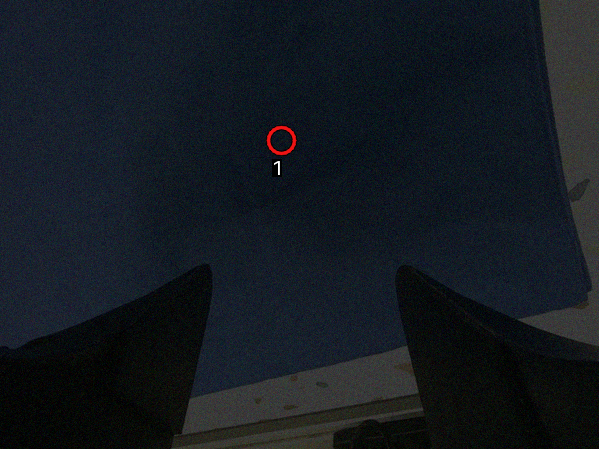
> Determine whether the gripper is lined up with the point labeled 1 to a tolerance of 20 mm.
No.
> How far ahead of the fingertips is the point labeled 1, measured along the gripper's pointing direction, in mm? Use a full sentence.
Ignoring sideways offset, the point labeled 1 is ahead of the fingertips along the approach axis by 36 mm.
